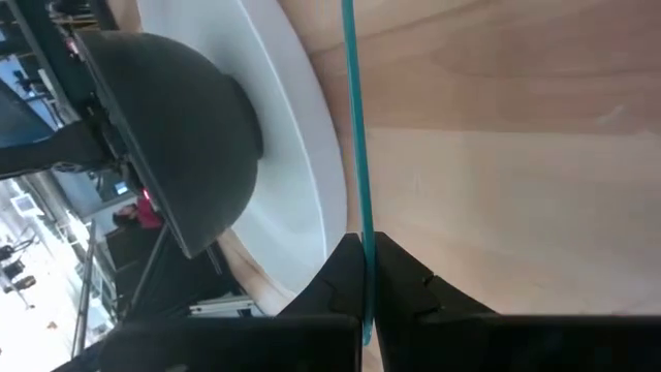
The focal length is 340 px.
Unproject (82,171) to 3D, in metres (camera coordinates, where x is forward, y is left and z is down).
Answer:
(0.570, 0.429, -0.029)

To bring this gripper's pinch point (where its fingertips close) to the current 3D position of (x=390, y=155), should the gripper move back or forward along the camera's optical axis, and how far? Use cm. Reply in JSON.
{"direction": "forward", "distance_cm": 3.1}

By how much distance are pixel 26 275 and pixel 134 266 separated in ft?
3.20

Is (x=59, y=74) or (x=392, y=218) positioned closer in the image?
(x=392, y=218)

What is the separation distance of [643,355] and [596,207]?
0.06m

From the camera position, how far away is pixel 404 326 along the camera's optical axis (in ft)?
0.22

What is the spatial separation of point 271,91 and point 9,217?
14.872 ft

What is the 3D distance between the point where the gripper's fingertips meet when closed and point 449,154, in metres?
0.04

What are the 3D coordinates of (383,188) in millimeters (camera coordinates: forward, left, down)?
(154, -24, 0)

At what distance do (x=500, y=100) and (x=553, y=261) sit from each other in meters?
0.05

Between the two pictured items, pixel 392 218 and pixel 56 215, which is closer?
pixel 392 218

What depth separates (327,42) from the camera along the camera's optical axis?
13.9cm

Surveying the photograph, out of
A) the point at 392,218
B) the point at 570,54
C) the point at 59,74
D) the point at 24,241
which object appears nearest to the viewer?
the point at 570,54

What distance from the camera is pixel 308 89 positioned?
143mm

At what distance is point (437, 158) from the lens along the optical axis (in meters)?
0.12

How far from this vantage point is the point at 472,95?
0.324ft

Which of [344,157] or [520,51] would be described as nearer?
[520,51]

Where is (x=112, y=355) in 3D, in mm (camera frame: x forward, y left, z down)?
(35, 23, 18)

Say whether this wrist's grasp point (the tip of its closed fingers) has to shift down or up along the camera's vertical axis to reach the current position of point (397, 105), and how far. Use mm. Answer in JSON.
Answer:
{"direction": "up", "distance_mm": 49}

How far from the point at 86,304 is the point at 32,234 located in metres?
0.91

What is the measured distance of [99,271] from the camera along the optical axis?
362.6cm

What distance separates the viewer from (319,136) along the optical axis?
5.84 inches

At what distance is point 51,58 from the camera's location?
837 mm

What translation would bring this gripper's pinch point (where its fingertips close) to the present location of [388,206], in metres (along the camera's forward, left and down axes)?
(0.047, -0.016, -0.010)

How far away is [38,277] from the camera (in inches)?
132.12

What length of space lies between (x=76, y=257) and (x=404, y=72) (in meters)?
4.50

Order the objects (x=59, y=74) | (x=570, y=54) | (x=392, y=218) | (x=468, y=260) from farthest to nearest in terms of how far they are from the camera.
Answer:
(x=59, y=74), (x=392, y=218), (x=468, y=260), (x=570, y=54)
